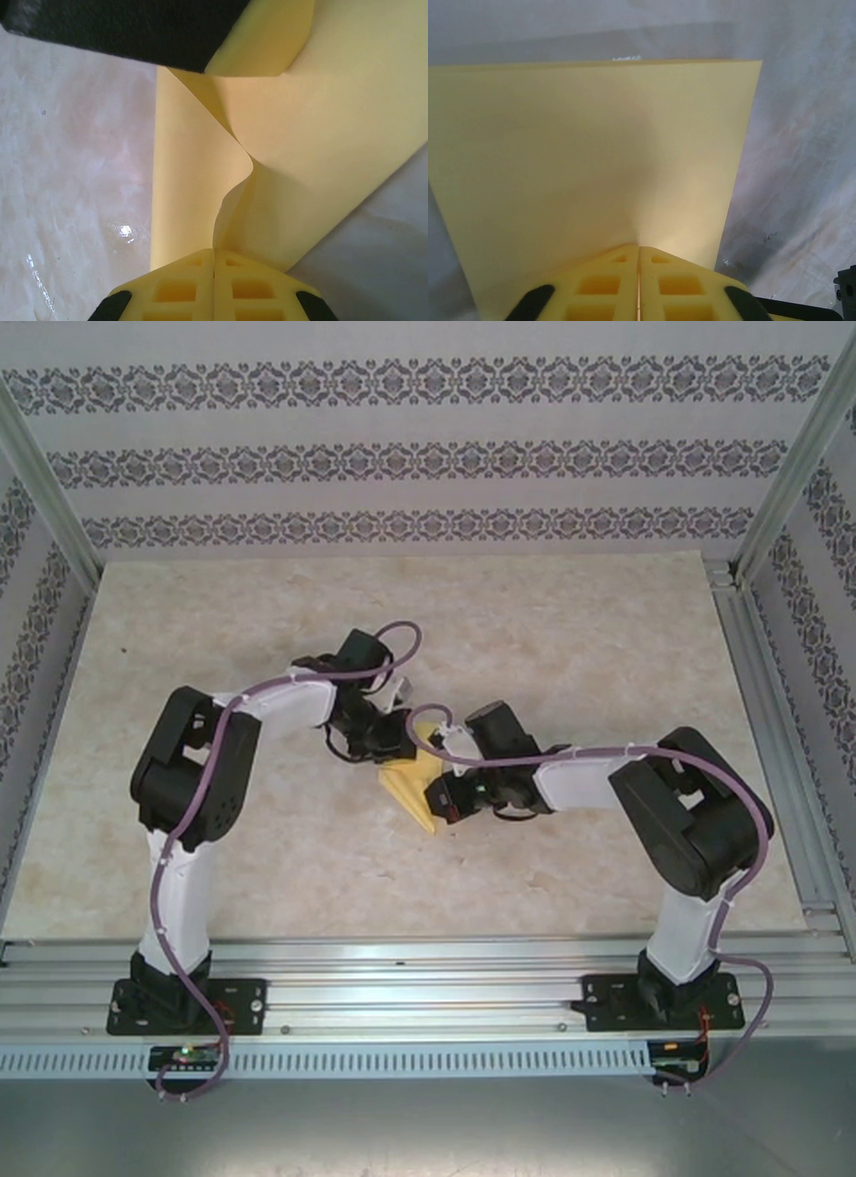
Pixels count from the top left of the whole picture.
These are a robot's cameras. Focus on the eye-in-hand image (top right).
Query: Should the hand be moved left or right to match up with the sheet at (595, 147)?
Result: For the sheet at (595, 147), it's left.
